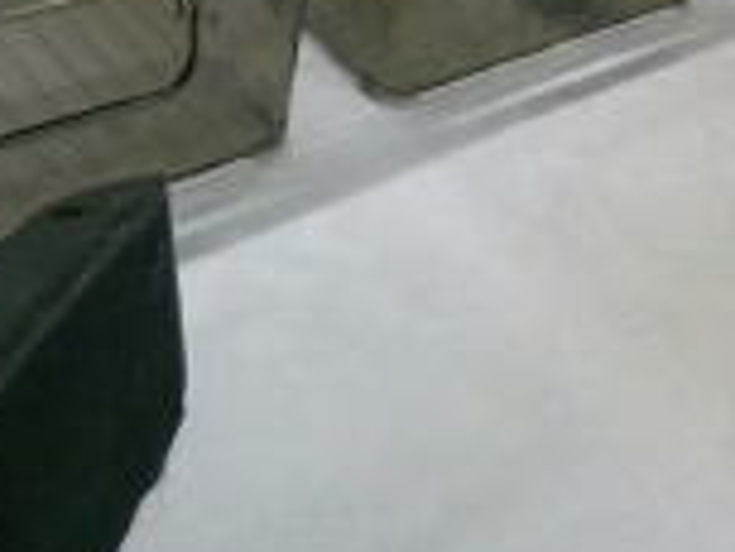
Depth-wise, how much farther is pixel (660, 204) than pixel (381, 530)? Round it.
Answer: Estimated 3 inches.
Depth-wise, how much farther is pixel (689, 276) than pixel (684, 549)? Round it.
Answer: Estimated 2 inches.
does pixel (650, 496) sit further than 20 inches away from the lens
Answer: no
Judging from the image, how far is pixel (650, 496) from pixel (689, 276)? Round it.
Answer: Around 3 inches, point to point.
